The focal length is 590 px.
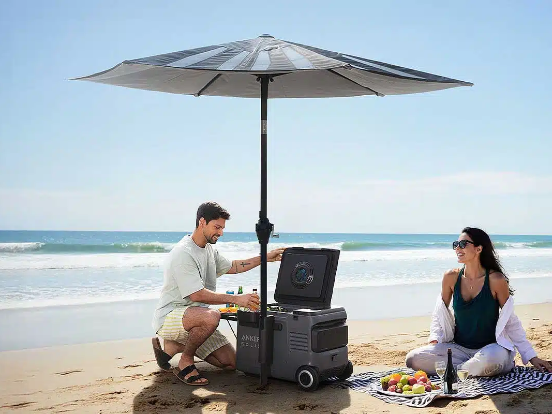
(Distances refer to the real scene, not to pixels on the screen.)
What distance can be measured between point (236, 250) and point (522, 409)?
2256 centimetres

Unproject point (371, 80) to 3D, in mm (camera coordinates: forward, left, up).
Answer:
(3996, -651, 857)

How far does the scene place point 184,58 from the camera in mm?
3497

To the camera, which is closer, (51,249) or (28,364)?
(28,364)

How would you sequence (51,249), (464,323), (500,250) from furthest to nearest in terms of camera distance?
(500,250) > (51,249) > (464,323)

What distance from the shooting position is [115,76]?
12.6ft

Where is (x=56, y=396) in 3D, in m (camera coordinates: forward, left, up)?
(3.92, 1.46, -1.26)

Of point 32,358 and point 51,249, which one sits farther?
point 51,249

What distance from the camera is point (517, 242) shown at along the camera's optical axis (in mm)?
36758

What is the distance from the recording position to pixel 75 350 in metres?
5.34

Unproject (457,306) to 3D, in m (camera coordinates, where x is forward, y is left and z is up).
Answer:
(4.15, -1.28, -0.70)

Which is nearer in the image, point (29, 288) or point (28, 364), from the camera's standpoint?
point (28, 364)

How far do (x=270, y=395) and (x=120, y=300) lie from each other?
509 centimetres

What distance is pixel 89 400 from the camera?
3778mm

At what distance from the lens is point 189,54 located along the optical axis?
142 inches

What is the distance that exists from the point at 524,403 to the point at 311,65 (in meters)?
2.28

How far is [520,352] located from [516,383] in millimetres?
293

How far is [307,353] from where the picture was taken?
12.5ft

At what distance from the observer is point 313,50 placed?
144 inches

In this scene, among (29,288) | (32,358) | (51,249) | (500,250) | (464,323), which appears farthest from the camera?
(500,250)

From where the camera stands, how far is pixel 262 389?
12.8 feet

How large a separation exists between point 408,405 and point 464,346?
0.90 m

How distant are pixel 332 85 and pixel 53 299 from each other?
5.94m
